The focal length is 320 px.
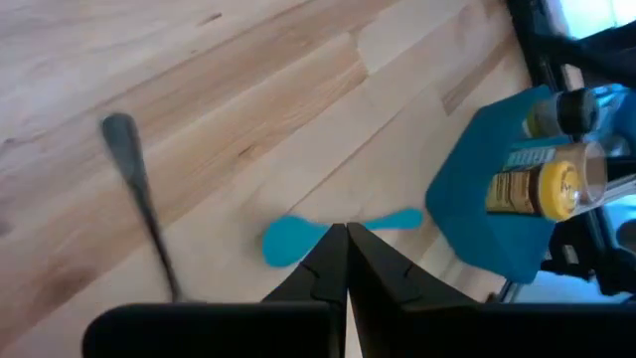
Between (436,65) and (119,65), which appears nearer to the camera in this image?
(119,65)

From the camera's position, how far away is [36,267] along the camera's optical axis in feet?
0.526

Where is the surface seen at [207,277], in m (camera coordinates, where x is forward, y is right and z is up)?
(0.207, -0.073, -0.062)

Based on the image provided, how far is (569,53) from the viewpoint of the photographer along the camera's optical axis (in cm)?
42.3

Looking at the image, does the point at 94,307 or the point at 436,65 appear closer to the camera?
the point at 94,307

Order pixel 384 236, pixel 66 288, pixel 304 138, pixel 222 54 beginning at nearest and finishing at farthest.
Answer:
pixel 66 288
pixel 222 54
pixel 304 138
pixel 384 236

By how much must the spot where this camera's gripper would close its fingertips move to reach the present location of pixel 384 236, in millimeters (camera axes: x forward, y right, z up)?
(185, 48, -30)

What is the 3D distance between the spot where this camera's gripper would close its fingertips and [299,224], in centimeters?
13.3

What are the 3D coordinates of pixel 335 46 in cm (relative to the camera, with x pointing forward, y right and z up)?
(27.0, 1.3, 11.4)

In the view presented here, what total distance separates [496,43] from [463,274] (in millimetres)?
301

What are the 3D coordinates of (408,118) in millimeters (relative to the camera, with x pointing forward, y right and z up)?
(318, 88, 63)

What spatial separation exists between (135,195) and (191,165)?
36mm

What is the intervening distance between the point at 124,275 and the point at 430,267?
27.2cm

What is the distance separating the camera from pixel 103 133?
177mm

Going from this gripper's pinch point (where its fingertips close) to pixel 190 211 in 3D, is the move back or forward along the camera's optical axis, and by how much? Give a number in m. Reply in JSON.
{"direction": "forward", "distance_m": 0.093}

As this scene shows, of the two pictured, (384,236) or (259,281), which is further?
(384,236)

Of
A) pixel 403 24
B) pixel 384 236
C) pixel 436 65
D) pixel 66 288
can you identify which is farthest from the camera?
pixel 436 65

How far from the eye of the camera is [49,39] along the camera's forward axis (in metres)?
0.165

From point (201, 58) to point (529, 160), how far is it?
0.292 m

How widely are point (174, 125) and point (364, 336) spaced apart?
17.2 cm

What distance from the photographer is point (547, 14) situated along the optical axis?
450 mm

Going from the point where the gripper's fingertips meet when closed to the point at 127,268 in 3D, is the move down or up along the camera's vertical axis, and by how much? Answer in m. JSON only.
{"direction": "down", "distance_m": 0.031}

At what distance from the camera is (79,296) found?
0.556 ft

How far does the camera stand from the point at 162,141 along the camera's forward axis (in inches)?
7.65

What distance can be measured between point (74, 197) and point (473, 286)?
0.387 m

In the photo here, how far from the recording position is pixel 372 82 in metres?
0.293

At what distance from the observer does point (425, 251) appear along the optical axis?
326 millimetres
